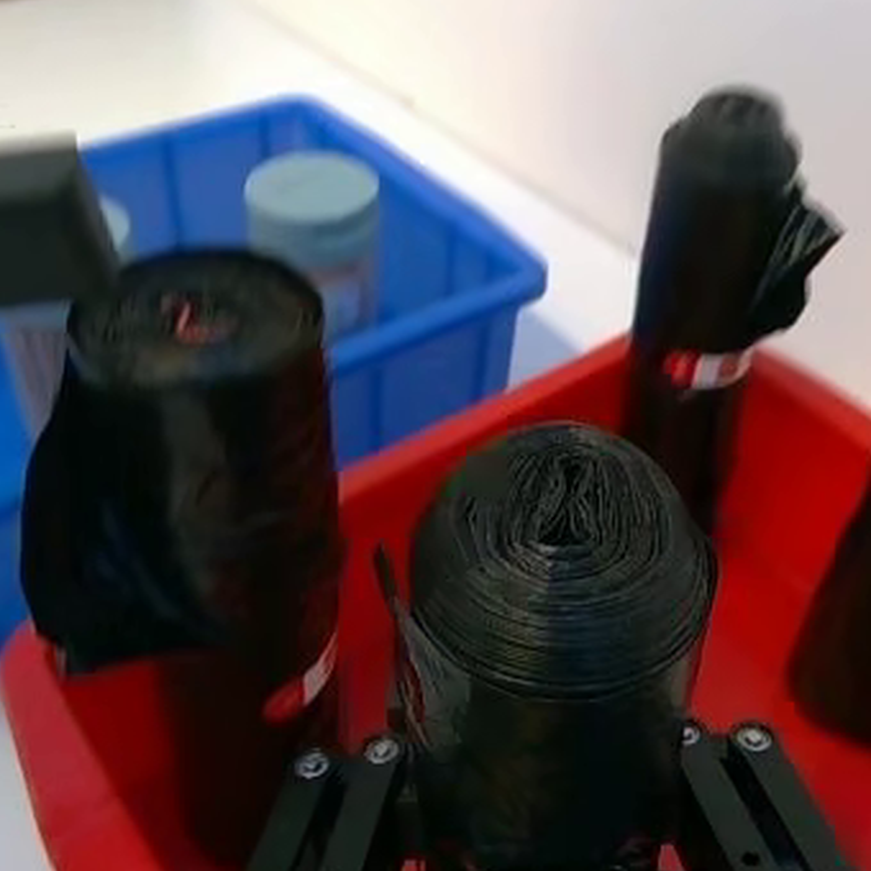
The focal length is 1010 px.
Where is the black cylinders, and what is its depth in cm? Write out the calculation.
Location: (726, 283)
Endpoints: (639, 294), (795, 321)
Size in pixels = sqrt((795 - 639)**2 + (321 - 294)**2) = 158 px
Physical size ~ 4.4 cm
Distance from the camera = focal length * physical size / size in pixels = 1010 * 4.4 / 158 = 28.1 cm
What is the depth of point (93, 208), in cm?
11.4
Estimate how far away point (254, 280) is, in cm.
18.8
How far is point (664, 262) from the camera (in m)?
0.282
